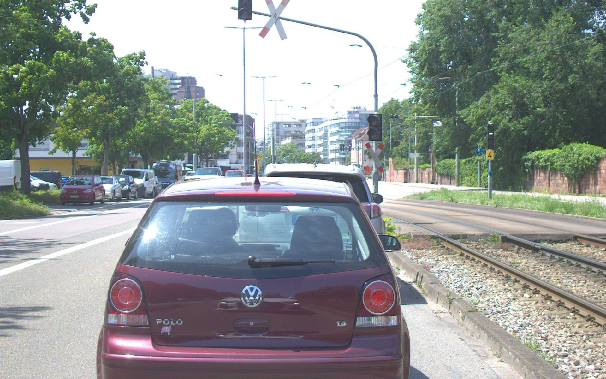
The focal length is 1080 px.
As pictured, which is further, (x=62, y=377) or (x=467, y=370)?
(x=467, y=370)

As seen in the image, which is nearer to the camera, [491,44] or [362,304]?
[362,304]

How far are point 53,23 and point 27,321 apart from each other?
1647 inches

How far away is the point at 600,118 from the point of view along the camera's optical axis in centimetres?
6746

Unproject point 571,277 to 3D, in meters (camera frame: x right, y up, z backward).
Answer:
(4.03, -1.36, -16.12)

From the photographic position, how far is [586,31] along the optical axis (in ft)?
227

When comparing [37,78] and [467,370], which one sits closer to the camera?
[467,370]

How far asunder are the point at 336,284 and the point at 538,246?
16.9 metres

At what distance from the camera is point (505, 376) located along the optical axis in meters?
8.31

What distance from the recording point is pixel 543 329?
417 inches

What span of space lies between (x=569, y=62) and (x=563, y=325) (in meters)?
57.8

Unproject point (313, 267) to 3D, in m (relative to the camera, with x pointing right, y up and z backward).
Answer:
(0.08, -0.49, -6.50)

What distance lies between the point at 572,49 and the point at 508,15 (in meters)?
5.89

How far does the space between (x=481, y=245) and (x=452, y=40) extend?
51199mm

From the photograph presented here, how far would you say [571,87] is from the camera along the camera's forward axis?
217 feet

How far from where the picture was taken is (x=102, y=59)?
51.2 meters

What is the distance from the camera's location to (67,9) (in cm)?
5100

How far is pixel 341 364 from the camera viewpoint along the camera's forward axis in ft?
16.9

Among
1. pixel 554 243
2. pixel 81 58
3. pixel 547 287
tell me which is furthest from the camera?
pixel 81 58

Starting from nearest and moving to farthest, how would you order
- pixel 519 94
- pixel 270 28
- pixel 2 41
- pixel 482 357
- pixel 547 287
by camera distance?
1. pixel 482 357
2. pixel 547 287
3. pixel 270 28
4. pixel 2 41
5. pixel 519 94

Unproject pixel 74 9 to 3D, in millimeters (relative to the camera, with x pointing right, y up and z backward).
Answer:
(-10849, 8352, -51816)

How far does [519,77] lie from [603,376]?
199 ft

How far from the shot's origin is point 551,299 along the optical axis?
13.3 meters
